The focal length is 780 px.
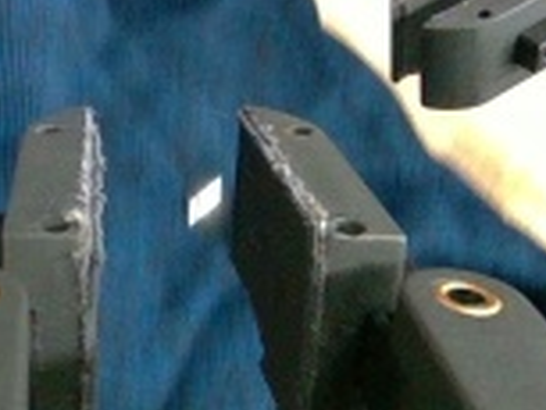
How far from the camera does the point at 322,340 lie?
81 millimetres

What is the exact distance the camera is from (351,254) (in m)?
0.077

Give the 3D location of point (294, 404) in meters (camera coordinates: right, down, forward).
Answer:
(0.002, 0.021, 0.086)

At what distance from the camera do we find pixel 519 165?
13.25 inches

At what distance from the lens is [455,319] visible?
0.074 metres

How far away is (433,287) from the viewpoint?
0.253 ft

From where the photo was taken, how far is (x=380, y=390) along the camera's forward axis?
3.17 inches

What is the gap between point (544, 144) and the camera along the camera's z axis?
1.187 feet

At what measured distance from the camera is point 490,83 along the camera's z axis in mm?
176

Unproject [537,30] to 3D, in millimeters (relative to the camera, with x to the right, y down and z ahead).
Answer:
(54, -37, 174)

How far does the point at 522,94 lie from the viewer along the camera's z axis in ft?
1.216

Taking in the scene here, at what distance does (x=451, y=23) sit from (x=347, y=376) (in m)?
0.104

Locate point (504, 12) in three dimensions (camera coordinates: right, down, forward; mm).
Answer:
(46, -40, 169)
